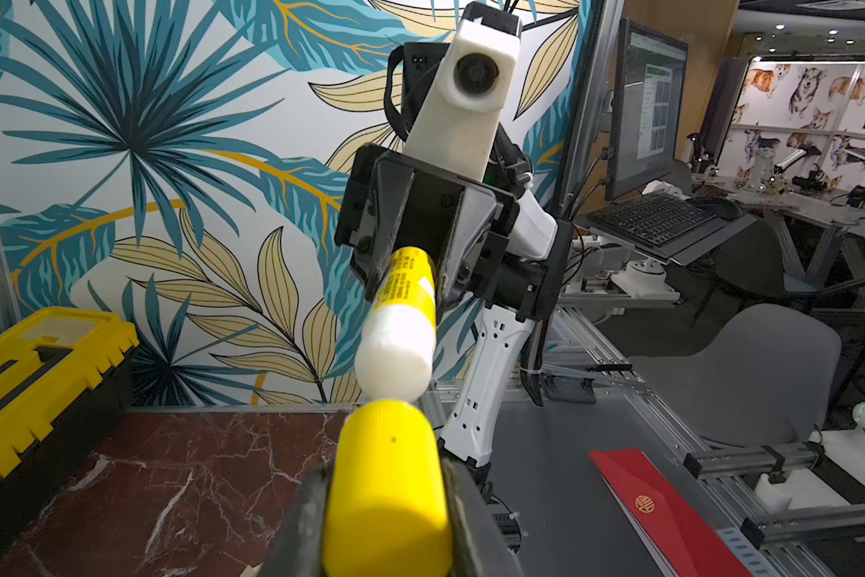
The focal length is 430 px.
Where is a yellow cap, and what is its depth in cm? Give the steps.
Pixel: (388, 545)
Edges: (328, 503), (445, 503)
Apparent size = 445 - 328 = 117 px
Physical size: about 2.2 cm
Distance from the camera = focal length * physical size / apparent size = 430 * 2.2 / 117 = 8.1 cm
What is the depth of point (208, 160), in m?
0.723
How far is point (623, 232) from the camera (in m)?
0.739
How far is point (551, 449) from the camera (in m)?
0.786
